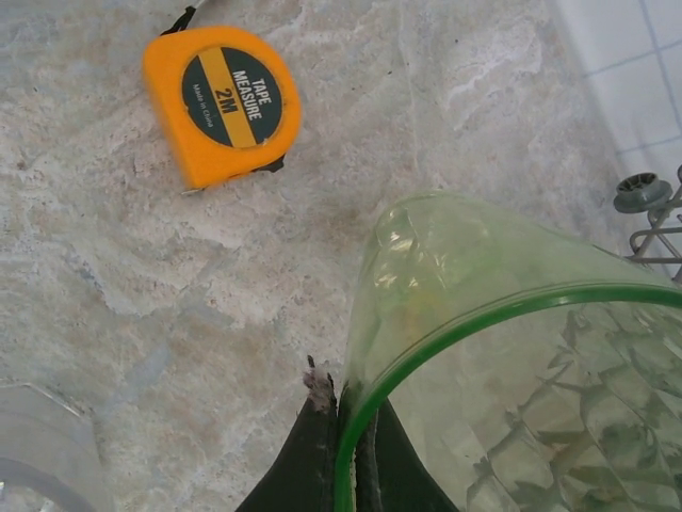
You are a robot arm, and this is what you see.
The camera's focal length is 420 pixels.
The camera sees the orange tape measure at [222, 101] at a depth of 6.5 inches.
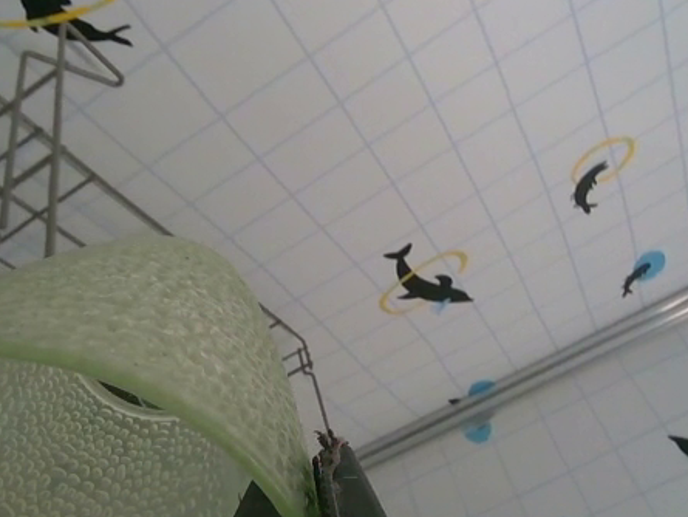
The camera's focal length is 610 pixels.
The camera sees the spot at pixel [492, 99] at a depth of 24.2 inches.
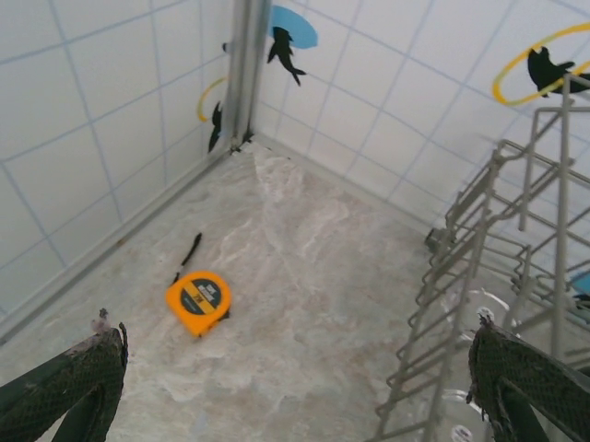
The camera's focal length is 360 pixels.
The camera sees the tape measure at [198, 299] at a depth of 14.2 inches.
